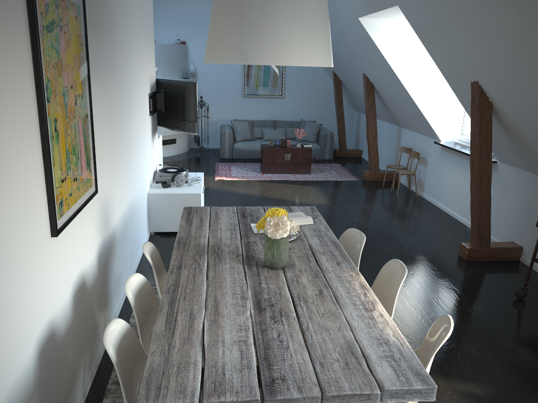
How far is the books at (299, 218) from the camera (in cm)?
367.0
